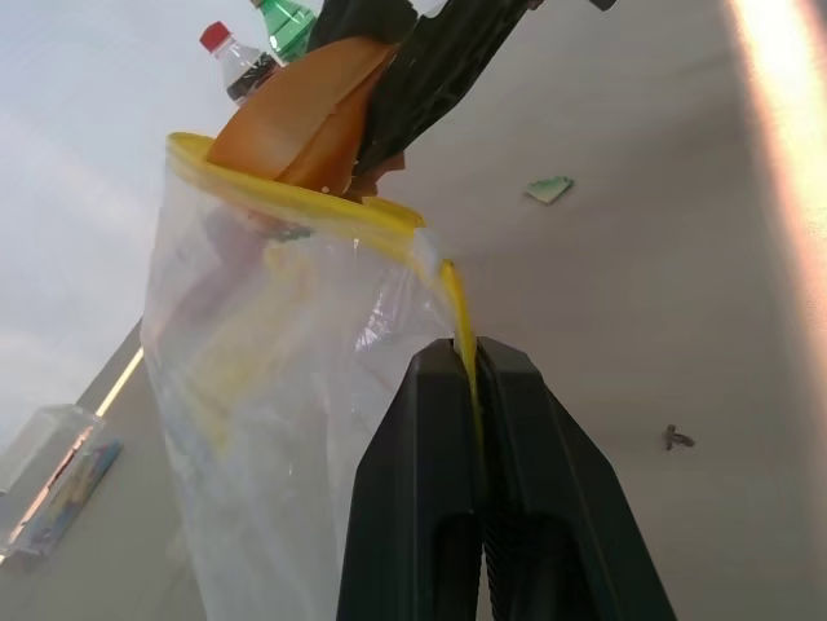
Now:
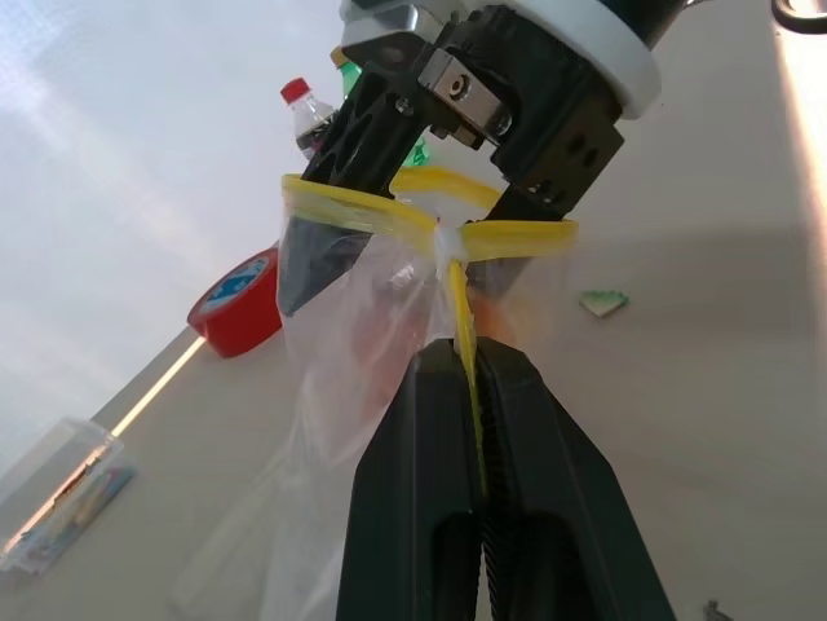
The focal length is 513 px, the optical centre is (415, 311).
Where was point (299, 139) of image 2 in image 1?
[229, 88]
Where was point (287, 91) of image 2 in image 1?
[207, 38]
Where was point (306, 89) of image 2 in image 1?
[227, 34]
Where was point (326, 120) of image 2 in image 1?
[254, 65]
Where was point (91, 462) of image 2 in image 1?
[77, 446]
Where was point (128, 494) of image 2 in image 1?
[120, 467]
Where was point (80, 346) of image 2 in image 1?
[48, 341]
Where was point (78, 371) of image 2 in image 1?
[51, 368]
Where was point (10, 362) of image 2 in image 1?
out of view
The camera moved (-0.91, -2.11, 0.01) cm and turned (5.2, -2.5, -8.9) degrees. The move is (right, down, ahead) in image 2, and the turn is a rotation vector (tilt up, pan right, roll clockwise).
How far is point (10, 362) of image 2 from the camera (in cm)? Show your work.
In image 1: out of view, so can't triangulate
Estimated depth ≈ 67.1 cm
